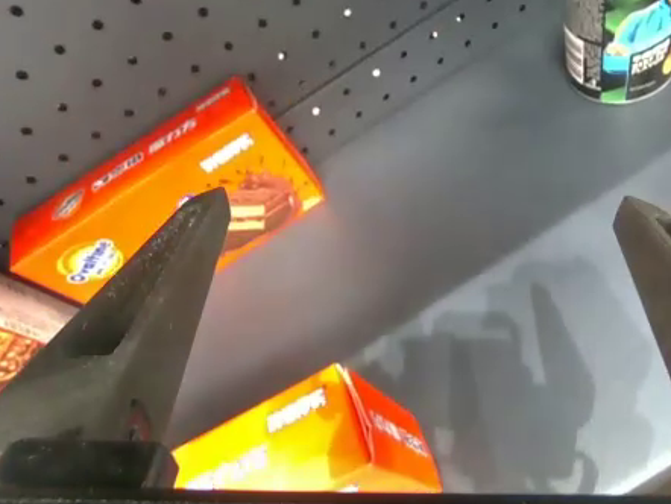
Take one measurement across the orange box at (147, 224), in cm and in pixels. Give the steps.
True span: about 17.4 cm
Edge pixels: (50, 289), (283, 135)
Span in pixels = sqrt((283 - 50)^2 + (289 - 135)^2) = 279 px
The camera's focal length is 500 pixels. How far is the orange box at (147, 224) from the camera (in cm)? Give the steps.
Depth = focal length * true span / span in pixels = 500 * 17.4 / 279 = 31.2 cm
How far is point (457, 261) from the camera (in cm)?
30.6
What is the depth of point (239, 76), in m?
0.311
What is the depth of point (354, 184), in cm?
36.6
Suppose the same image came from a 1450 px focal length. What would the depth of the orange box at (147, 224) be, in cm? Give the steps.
Depth = focal length * true span / span in pixels = 1450 * 17.4 / 279 = 90.4 cm
